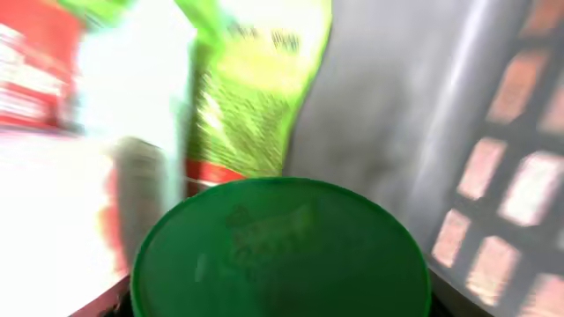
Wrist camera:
[INFO] the point at (x=467, y=165) range from camera: 130 millimetres
[INFO] estimated depth of the point at (x=470, y=287): 120 millimetres
[INFO] the point at (x=415, y=106) observed depth: 136 millimetres
[INFO] the point at (x=426, y=95) z-depth: 134 millimetres
